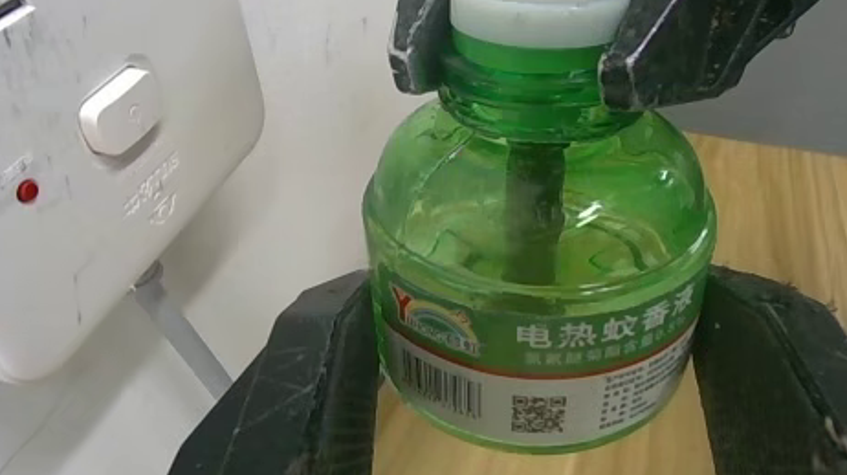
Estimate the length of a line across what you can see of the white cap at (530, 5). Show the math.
True span: about 1.8 cm
Endpoints: (451, 5), (626, 5)
Apparent span = 626 - 451 = 175 px
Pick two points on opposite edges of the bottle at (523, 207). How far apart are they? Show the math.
True span: about 4.1 cm
Endpoints: (365, 225), (705, 187)
Apparent span = sqrt((705 - 365)^2 + (225 - 187)^2) = 342 px
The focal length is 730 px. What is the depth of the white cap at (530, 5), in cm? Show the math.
Distance from the camera = focal length * true span / apparent span = 730 * 1.8 / 175 = 7.5 cm
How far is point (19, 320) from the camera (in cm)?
12.3
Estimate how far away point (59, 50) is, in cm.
12.1
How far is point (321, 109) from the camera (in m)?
0.261
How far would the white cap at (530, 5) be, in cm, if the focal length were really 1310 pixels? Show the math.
Distance from the camera = focal length * true span / apparent span = 1310 * 1.8 / 175 = 13.5 cm
